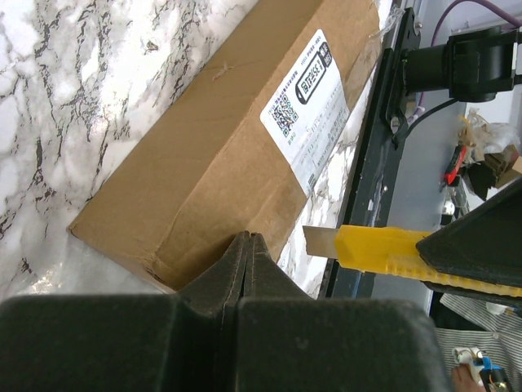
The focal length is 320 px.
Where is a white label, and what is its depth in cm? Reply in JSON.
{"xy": [305, 116], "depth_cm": 17.6}
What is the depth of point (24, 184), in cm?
14.3
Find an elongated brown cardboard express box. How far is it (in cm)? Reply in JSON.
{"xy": [229, 163], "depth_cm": 13.9}
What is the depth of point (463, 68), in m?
0.413
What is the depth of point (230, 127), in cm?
14.2
